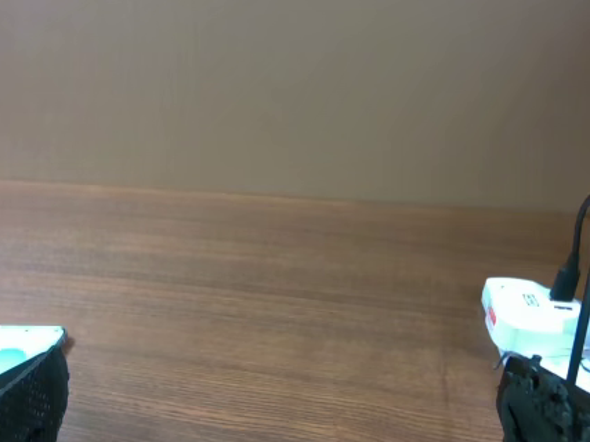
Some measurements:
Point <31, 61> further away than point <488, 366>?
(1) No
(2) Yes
(2) Yes
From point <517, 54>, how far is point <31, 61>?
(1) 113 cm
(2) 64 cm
(2) 64 cm
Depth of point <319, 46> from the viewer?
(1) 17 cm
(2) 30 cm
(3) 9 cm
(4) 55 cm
(4) 55 cm
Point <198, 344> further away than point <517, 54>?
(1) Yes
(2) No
(2) No
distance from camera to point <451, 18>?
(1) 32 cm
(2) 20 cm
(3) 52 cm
(3) 52 cm
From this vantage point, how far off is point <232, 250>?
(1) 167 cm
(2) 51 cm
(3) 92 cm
(2) 51 cm
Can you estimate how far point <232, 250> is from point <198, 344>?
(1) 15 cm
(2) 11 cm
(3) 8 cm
(1) 15 cm
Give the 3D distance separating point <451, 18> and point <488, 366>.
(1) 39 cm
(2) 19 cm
(1) 39 cm
